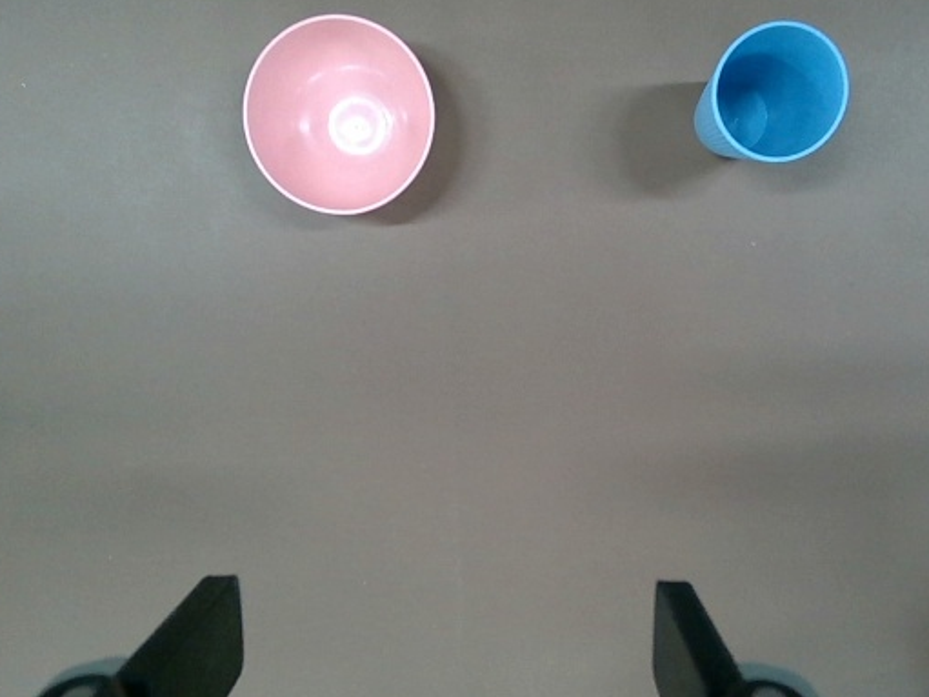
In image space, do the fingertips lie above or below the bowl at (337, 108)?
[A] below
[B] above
[A] below
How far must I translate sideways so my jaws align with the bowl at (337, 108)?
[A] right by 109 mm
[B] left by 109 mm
[B] left by 109 mm
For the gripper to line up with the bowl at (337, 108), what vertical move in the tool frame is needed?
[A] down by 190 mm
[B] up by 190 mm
[B] up by 190 mm
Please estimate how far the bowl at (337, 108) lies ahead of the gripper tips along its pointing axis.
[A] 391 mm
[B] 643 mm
[A] 391 mm
